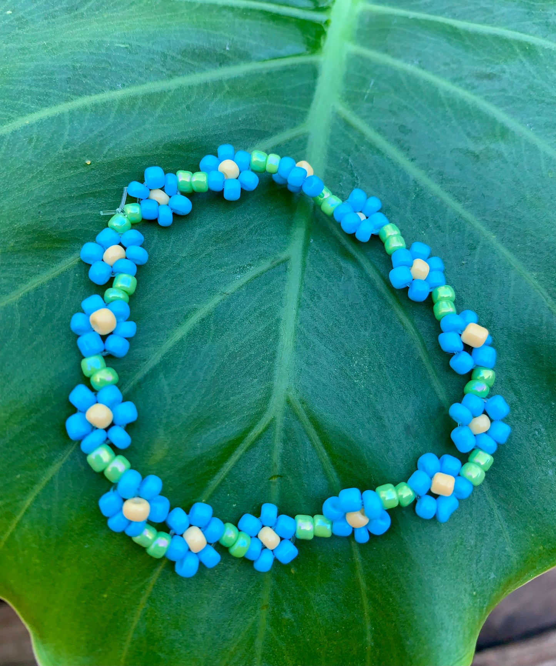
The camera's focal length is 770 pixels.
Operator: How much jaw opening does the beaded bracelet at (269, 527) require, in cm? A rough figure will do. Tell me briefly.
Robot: About 7 cm.
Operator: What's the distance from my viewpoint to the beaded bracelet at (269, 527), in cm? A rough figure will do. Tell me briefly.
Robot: 12 cm or so.
